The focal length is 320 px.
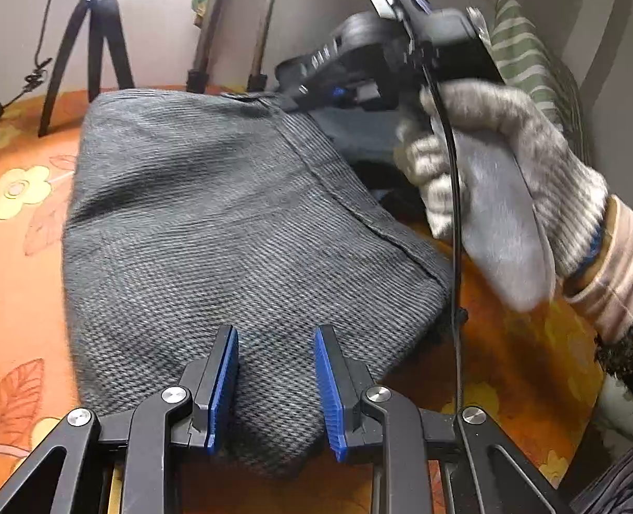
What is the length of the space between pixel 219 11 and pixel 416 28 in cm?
37.0

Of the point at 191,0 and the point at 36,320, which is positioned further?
the point at 191,0

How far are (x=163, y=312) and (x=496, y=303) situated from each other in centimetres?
31.3

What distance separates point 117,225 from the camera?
161 mm

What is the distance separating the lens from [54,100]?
0.730 feet

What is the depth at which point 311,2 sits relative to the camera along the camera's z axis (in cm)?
39.3

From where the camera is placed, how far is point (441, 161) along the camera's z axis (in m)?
0.169

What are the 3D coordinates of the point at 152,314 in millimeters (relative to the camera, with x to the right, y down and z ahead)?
(-73, 26, 129)

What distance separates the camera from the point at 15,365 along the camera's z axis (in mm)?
112

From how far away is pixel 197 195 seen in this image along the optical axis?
19.3 cm

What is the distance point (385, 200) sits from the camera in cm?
31.2

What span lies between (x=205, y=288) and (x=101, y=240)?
0.072 meters

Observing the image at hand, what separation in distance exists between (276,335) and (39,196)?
233mm

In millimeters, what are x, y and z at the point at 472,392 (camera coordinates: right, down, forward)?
(124, 104, 213)

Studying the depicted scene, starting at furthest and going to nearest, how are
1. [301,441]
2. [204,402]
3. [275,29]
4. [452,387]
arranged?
1. [275,29]
2. [452,387]
3. [301,441]
4. [204,402]

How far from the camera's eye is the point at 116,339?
0.117m

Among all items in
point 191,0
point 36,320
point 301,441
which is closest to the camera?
point 301,441

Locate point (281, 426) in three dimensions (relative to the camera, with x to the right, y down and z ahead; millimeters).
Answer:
(-12, 64, 109)

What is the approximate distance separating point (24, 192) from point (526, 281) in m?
0.371

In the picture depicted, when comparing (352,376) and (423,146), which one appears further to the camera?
(423,146)

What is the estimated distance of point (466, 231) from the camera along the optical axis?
165 mm

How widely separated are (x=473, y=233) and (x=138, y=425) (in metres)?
0.171

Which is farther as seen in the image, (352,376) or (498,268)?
(498,268)
